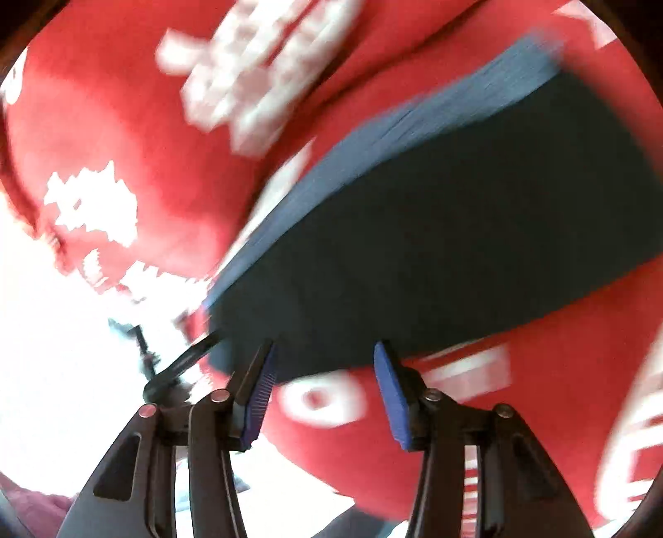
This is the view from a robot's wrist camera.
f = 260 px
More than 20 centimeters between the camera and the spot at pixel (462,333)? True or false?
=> false
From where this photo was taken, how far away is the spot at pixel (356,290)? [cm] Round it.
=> It's about 18 centimeters away.
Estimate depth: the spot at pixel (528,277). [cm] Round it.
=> Estimated at 9 centimeters.
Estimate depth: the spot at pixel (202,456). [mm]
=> I'd estimate 51 millimeters.
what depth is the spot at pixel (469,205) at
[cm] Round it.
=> It's roughly 11 centimeters from the lens.
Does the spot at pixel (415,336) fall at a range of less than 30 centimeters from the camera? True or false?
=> true
